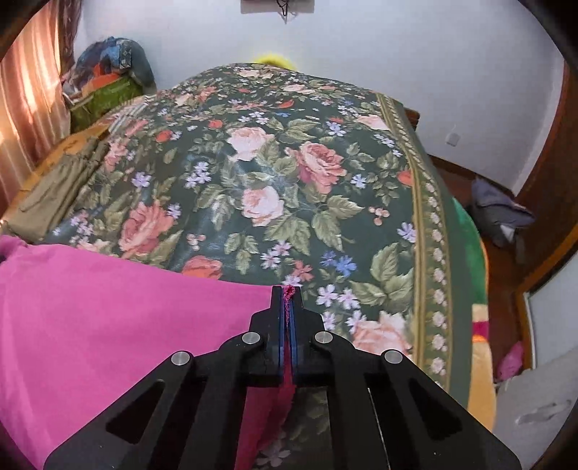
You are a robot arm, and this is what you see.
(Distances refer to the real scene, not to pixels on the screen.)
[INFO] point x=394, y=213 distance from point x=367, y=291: 7.9 centimeters
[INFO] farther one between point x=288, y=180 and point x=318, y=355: point x=288, y=180
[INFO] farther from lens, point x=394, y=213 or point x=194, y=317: point x=394, y=213
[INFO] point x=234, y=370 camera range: 6.2 centimeters
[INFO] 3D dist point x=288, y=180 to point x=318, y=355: 14.8 centimeters
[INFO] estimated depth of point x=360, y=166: 19.8 centimeters
